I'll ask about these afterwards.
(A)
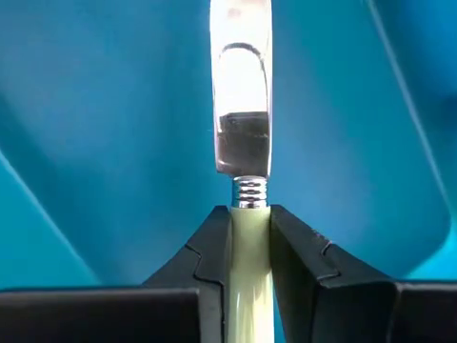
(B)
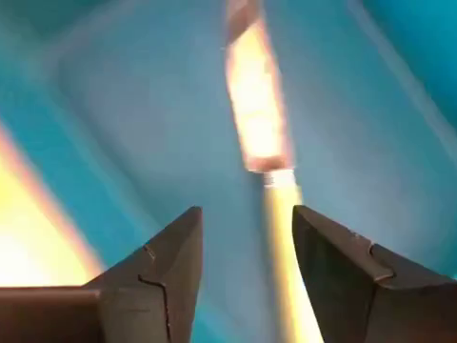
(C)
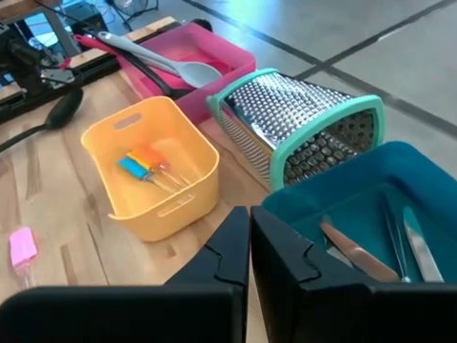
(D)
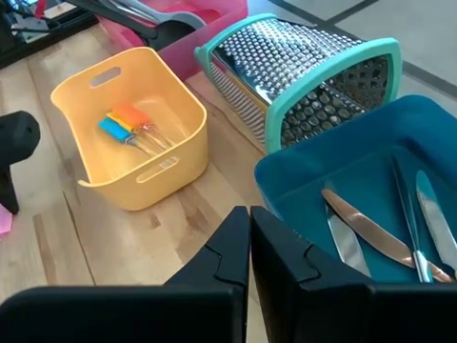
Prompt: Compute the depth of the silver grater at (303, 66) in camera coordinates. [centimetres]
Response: around 28 centimeters

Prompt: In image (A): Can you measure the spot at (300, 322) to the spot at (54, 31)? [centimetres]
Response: around 12 centimeters

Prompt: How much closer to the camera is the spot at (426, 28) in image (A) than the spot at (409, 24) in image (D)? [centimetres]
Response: 175 centimeters

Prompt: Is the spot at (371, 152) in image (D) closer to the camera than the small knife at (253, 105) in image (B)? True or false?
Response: false

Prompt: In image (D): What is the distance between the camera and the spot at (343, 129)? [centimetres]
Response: around 30 centimeters

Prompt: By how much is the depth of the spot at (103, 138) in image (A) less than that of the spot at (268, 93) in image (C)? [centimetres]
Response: 28 centimeters

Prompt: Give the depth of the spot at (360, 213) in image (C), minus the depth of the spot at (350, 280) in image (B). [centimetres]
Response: 30 centimeters

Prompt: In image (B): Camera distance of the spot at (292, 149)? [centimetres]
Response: around 17 centimeters

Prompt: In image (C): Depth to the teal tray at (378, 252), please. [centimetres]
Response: around 34 centimeters

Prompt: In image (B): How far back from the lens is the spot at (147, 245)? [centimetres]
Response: around 8 centimeters

